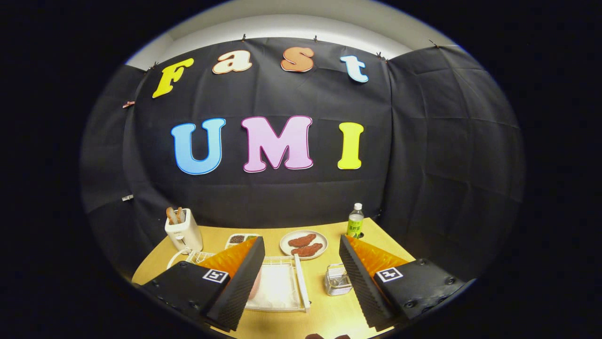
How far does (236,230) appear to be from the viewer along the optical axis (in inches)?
26.92

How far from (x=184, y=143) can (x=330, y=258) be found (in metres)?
0.892

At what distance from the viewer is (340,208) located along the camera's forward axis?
87.7 cm

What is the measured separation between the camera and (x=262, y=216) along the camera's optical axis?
0.767 m

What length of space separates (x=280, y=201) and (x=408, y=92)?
1116 millimetres

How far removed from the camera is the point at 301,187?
31.06 inches

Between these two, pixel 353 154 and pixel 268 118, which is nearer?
pixel 268 118

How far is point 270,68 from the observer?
612mm

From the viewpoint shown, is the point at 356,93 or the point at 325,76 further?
the point at 356,93

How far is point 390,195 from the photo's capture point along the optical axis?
938 millimetres

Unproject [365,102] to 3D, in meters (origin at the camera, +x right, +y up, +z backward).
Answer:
(0.367, 0.507, -0.787)

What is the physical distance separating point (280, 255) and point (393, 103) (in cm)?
118.8

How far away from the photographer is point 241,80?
0.596 metres

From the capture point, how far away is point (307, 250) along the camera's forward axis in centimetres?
53.3

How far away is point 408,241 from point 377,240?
47.2 centimetres

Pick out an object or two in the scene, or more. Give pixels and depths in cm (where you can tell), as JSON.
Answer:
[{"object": "white dish rack", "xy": [280, 285], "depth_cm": 35.8}, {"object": "small basket", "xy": [337, 279], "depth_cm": 33.4}, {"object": "bottle", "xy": [355, 221], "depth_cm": 54.4}, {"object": "counter", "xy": [320, 310]}, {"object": "toaster", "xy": [183, 230], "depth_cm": 39.7}]

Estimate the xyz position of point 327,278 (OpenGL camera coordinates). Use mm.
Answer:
(64, -326, -334)

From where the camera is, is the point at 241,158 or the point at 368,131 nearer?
the point at 241,158
